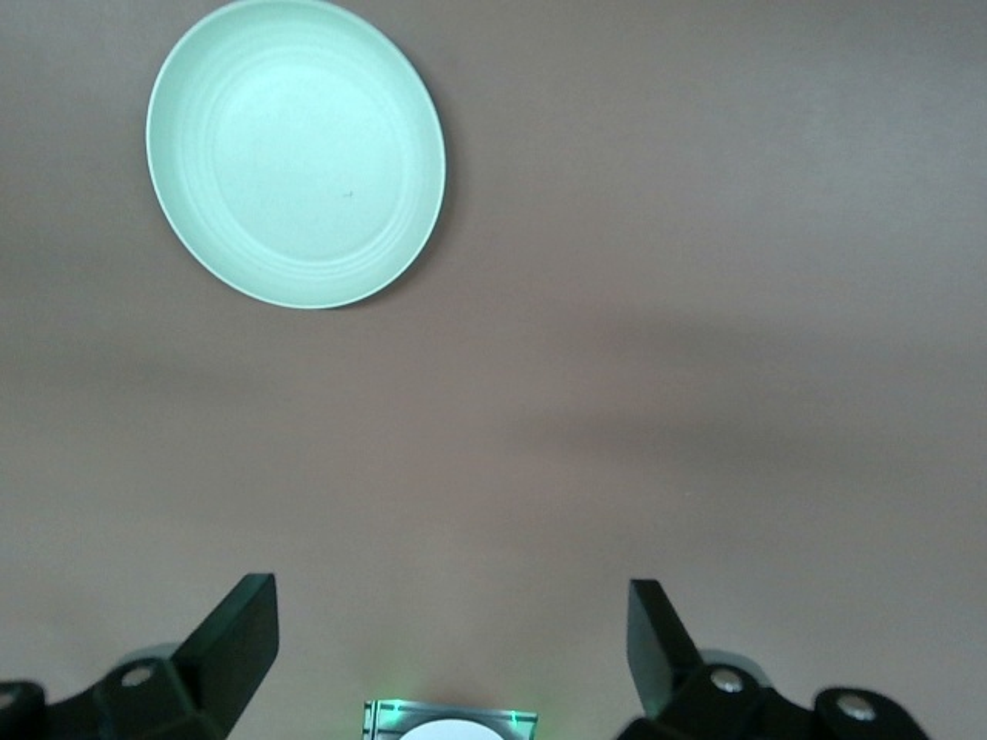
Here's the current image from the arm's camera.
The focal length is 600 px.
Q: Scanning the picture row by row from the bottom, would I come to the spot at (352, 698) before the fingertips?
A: Yes.
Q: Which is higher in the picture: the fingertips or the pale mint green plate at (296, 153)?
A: The pale mint green plate at (296, 153).
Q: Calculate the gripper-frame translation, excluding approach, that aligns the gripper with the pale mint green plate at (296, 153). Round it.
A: 15 cm to the left / 20 cm up.
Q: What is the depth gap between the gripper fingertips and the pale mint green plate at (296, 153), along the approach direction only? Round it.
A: 34 cm.
